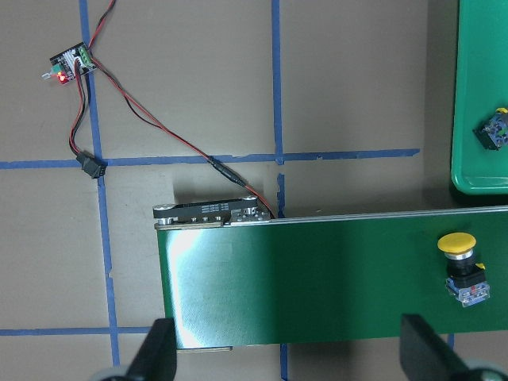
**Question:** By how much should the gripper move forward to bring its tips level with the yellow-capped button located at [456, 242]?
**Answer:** 25.8 cm

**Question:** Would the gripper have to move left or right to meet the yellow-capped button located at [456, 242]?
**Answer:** right

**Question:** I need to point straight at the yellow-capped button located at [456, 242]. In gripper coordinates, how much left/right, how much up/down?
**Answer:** right: 21.3 cm, down: 2.9 cm

